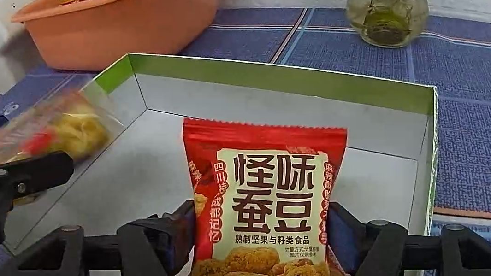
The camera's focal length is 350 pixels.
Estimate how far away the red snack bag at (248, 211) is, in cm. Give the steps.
Physical size ≈ 4.9 cm
Edges: (195, 210), (327, 213)
Apparent size = √((327 - 195)² + (213 - 210)²) = 132 px
Depth = focal length × physical size / apparent size = 350 × 4.9 / 132 = 13.0 cm
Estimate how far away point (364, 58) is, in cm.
40.3
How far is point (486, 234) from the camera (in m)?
0.190
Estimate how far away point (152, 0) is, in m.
0.377
